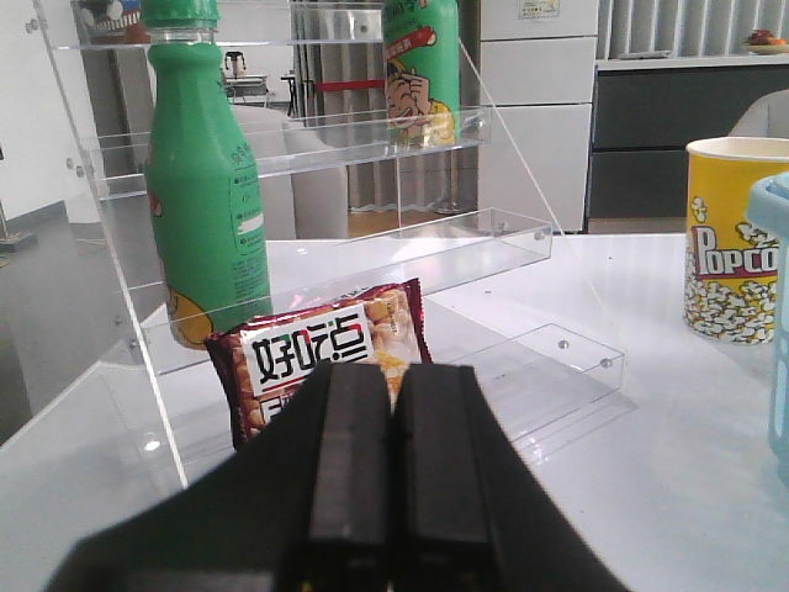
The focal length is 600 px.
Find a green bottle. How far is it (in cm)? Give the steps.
Position in the image: (204, 199)
Edge pixels: (146, 177), (256, 161)
Span in the image = sqrt((256 - 146)**2 + (177 - 161)**2) = 111 px
Physical span ~ 6.2 cm
Depth = focal length * physical span / span in the image = 600 * 6.2 / 111 = 33.5 cm
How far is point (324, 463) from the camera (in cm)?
8.3
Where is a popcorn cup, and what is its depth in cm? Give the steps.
Position in the image: (734, 241)
Edge pixels: (734, 341), (738, 137)
Span in the image = sqrt((738 - 734)**2 + (341 - 137)**2) = 204 px
Physical span ~ 19.6 cm
Depth = focal length * physical span / span in the image = 600 * 19.6 / 204 = 57.6 cm
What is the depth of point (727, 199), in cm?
52.6
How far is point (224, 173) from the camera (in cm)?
34.9
